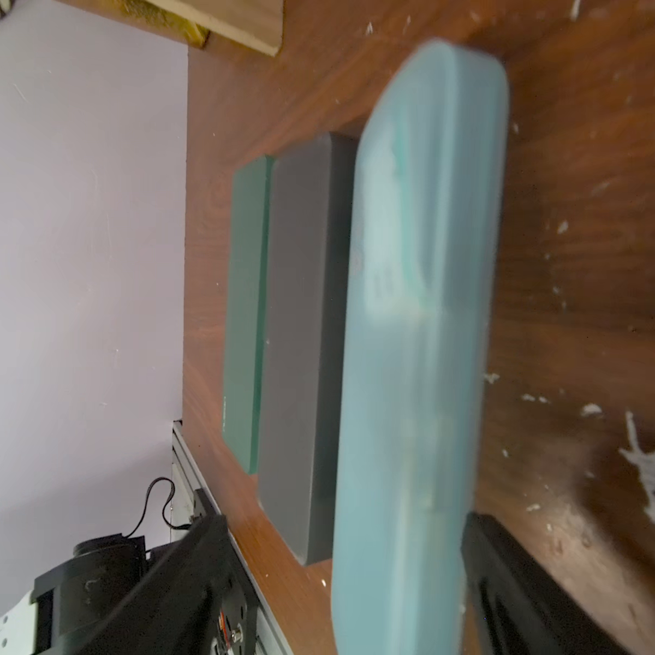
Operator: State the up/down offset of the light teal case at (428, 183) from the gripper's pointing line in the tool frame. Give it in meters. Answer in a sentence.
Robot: Jog 0.076 metres up.
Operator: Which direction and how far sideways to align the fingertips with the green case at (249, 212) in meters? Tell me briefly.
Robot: Just about 0.058 metres left.
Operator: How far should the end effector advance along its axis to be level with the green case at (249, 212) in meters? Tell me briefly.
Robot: 0.196 metres.
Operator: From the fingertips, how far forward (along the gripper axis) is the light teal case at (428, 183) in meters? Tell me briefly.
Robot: The light teal case at (428, 183): 0.052 metres.
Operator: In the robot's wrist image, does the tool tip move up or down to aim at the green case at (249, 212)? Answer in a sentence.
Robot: Shift up, then it points at the green case at (249, 212).
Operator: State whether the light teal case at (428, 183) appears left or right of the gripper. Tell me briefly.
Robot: Right.
